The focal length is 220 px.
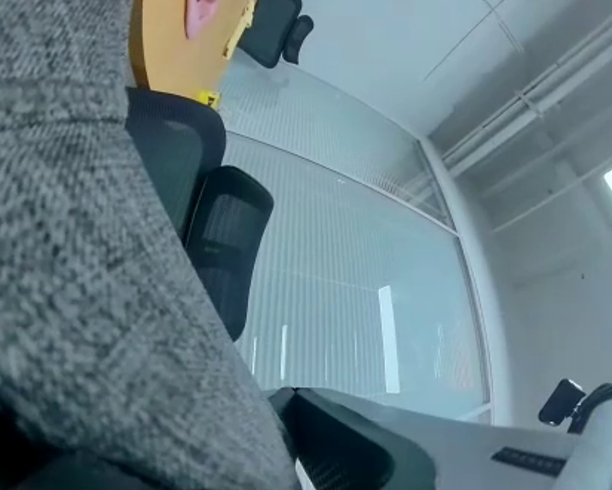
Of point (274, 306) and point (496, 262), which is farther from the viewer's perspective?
point (496, 262)

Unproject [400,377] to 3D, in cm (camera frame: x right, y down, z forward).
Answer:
(36.0, 48.5, 71.5)

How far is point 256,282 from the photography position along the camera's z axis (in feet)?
2.084

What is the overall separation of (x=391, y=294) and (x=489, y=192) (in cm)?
215.6

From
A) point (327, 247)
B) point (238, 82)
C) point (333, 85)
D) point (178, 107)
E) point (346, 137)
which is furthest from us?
point (333, 85)

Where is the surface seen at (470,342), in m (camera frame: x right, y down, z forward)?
(0.927, 0.511, 1.028)

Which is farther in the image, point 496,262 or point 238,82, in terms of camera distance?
point 496,262

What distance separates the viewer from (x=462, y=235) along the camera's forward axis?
4.775 ft

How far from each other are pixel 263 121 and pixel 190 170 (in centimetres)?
77.1

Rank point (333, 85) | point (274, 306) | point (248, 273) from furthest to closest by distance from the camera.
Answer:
point (333, 85) > point (274, 306) > point (248, 273)

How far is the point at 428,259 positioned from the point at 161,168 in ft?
3.969

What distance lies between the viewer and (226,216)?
0.411 metres

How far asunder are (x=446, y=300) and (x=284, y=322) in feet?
3.012

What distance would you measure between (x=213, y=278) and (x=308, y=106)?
122.6 centimetres

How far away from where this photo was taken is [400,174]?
1386mm

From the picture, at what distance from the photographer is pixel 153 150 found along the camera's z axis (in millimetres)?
295

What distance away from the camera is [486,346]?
1052 millimetres

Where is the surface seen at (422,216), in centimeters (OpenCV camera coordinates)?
(69.5, -18.5, 128.0)

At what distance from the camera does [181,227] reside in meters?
0.373

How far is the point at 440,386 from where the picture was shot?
787 mm

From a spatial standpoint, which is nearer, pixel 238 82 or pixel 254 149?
pixel 254 149

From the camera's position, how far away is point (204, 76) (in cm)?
55.8

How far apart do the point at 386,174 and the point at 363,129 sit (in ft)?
1.283
